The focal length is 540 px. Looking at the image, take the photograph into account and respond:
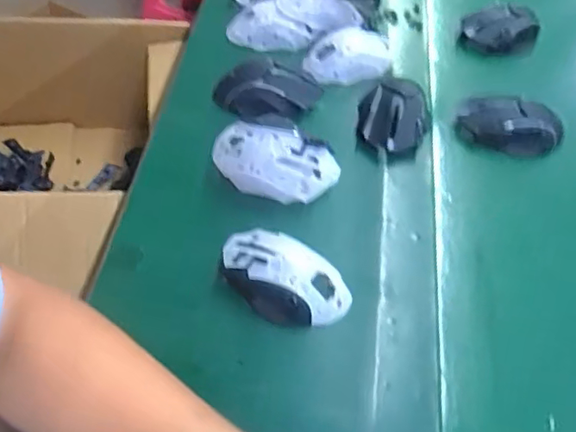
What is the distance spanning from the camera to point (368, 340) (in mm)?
447

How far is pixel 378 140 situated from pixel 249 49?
212 mm

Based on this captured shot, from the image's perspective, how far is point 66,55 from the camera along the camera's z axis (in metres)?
0.864

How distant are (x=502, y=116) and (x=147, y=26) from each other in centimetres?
52.5

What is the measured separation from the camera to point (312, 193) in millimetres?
521

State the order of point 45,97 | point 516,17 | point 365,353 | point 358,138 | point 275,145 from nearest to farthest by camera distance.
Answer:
point 365,353 < point 275,145 < point 358,138 < point 516,17 < point 45,97

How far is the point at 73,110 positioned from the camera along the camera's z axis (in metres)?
0.929

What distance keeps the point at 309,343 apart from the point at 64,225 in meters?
0.335

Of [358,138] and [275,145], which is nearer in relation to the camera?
[275,145]

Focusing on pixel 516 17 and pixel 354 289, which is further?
pixel 516 17

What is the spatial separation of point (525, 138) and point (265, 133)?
29.6 cm

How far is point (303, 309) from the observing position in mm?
440

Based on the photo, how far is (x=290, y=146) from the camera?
0.509 metres

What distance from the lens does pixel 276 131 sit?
0.509m

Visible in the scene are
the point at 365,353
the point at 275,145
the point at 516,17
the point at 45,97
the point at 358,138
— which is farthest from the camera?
the point at 45,97

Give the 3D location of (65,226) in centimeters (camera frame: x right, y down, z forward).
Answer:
(-25.9, 1.4, 60.4)

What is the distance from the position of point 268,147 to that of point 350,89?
18.7 centimetres

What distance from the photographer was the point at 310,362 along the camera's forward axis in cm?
43.1

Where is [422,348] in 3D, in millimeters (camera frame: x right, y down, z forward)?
(111, 113, 448)

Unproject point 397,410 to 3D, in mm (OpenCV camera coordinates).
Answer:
(84, 153, 411)

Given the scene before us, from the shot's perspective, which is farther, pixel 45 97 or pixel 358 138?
pixel 45 97

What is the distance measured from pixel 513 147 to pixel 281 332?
0.361m

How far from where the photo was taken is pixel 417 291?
482mm
